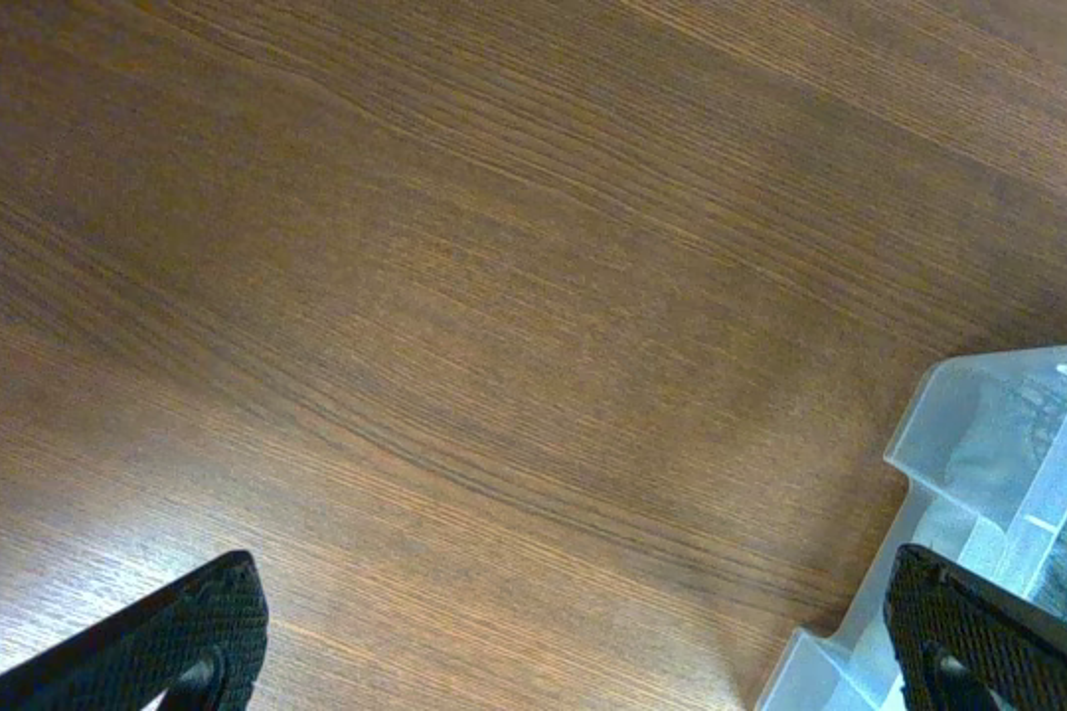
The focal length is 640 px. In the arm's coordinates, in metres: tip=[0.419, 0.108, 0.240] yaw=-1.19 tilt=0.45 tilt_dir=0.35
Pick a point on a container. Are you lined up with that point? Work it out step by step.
Container: pixel (988, 500)
Spot straight below the gripper: (570, 415)
Offset right in the image ~ 0.169 m
Offset up in the image ~ -0.024 m
Image right, in the arm's axes = (cos(yaw), sin(yaw)) = (cos(-1.19), sin(-1.19)) = (0.372, -0.928)
Image up, in the arm's axes = (-sin(yaw), cos(yaw)) = (0.928, 0.372)
Move = offset right * image right + offset up * image up = 0.169 * (0.372, -0.928) + (-0.024) * (0.928, 0.372) = (0.041, -0.166) m
New position = tip + move = (0.419, 0.108) + (0.041, -0.166) = (0.460, -0.058) m
Distance to move = sqrt(0.041**2 + (-0.166)**2) = 0.171 m
Lined up (within 0.02 m)? 0.171 >= 0.02, so no
